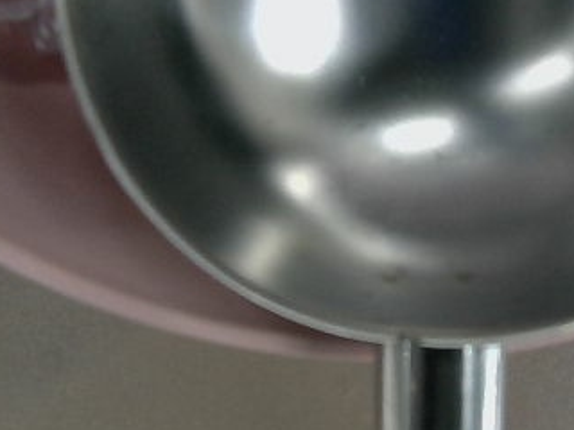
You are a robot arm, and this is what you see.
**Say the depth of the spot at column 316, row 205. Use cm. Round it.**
12

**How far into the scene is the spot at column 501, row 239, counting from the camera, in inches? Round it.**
4

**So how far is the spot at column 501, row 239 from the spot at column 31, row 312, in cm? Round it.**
17

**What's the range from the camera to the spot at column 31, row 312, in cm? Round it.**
24

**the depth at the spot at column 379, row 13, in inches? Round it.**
5

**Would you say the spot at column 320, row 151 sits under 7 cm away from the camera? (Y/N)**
N.

